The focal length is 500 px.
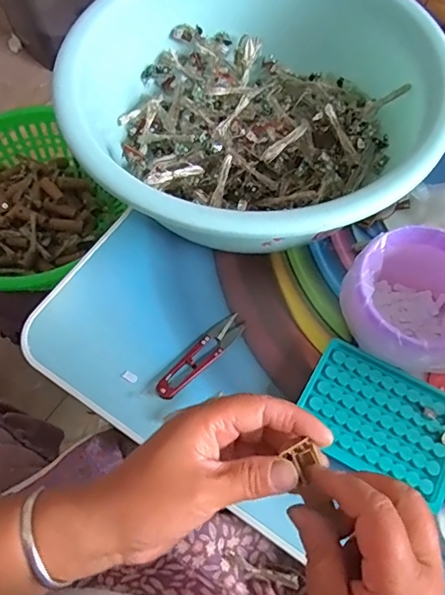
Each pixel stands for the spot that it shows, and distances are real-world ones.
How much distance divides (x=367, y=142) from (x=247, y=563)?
426 mm

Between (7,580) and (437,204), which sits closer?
(7,580)

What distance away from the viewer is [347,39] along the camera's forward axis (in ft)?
1.775

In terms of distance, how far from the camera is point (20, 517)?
293 millimetres

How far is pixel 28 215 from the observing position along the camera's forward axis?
77.1 cm

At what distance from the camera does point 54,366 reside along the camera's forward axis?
475 millimetres

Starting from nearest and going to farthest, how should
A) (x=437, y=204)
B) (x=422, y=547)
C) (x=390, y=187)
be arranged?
(x=422, y=547), (x=390, y=187), (x=437, y=204)

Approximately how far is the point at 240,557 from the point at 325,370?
6.62 inches

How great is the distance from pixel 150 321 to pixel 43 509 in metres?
0.222

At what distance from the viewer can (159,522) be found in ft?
0.902

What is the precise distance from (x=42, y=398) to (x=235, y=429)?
77.6 centimetres

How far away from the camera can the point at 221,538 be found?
0.416 meters

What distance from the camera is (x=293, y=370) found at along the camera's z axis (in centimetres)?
45.9

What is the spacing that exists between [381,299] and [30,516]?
34.5cm

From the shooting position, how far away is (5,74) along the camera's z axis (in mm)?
1375

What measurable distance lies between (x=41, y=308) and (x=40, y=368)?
0.201ft

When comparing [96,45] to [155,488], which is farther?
[96,45]

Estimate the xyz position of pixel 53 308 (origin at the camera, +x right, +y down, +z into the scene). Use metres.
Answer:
(-0.165, 0.011, 0.495)

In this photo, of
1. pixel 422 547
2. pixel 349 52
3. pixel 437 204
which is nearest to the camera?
pixel 422 547

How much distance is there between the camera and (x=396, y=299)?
1.572ft

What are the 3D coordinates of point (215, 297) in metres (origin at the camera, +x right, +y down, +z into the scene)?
(-0.007, -0.001, 0.495)

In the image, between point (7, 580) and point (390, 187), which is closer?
point (7, 580)

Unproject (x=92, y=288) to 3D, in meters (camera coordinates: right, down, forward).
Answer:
(-0.129, -0.010, 0.504)
